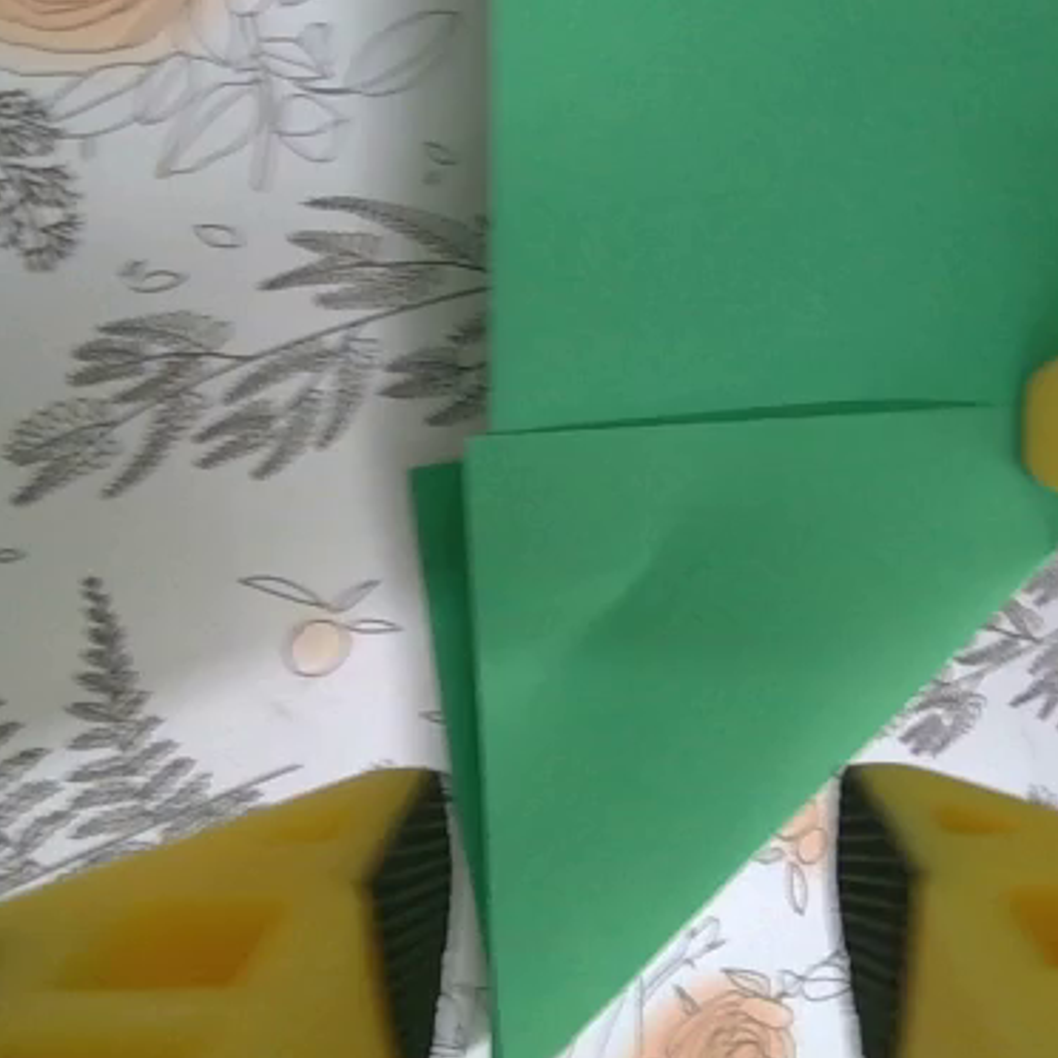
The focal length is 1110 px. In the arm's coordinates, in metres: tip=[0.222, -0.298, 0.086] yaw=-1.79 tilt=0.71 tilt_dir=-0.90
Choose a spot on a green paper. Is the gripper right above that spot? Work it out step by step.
Green paper: pixel (848, 109)
Going straight down, the gripper lands at: (393, 686)
Error right in the image ≈ 0.048 m
Error up in the image ≈ 0.077 m
Image right, in the arm's axes = (cos(yaw), sin(yaw)) = (cos(-1.79), sin(-1.79)) = (-0.217, -0.976)
Image up, in the arm's axes = (-sin(yaw), cos(yaw)) = (0.976, -0.217)
Move = error right × image right + error up × image up = 0.048 × (-0.217, -0.976) + 0.077 × (0.976, -0.217) = (0.065, -0.064) m
Goal = tip + move = (0.222, -0.298) + (0.065, -0.064) = (0.287, -0.362) m
Distance to move = √(0.065² + (-0.064)²) = 0.091 m
Lined up (within 0.02 m)? 0.091 ≥ 0.02, so no
